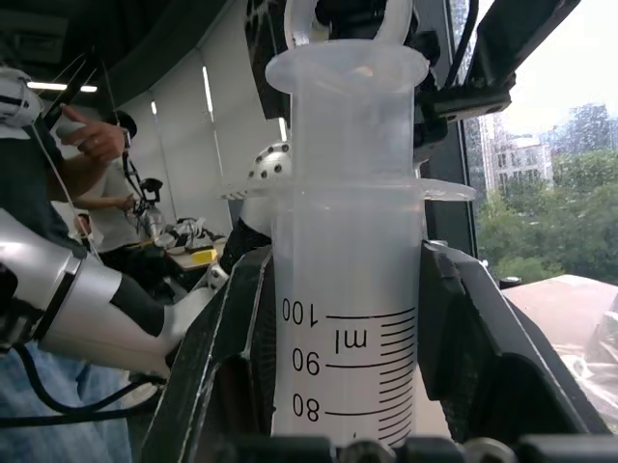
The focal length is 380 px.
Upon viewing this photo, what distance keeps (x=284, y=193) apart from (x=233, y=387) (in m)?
0.041

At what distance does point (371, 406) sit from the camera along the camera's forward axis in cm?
8.5

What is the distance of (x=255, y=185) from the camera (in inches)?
3.53

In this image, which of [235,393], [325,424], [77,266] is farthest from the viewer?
[77,266]

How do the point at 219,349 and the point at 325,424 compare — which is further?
the point at 325,424

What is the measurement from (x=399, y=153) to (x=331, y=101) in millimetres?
19

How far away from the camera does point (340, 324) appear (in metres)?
0.080

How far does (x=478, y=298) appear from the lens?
68 millimetres

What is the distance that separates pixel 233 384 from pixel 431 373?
4.2 centimetres

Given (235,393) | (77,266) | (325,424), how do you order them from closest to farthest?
(235,393) < (325,424) < (77,266)

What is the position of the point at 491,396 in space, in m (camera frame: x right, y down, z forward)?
(0.030, 0.027, 0.061)

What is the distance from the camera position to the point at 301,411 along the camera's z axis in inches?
3.39

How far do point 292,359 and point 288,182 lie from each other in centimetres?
3.9

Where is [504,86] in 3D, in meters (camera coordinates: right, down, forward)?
(0.072, -0.052, 0.136)

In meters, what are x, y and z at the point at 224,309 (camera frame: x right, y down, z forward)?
(-0.015, 0.014, 0.070)

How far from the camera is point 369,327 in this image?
81 millimetres

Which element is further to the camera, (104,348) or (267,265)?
(104,348)

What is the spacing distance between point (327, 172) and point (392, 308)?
33 mm

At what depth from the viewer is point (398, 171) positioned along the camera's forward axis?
85 millimetres

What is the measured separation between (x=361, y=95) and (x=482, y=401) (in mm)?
63

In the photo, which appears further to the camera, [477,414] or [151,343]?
[151,343]

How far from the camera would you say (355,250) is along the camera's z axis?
79 mm

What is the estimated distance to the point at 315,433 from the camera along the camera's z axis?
0.272 feet
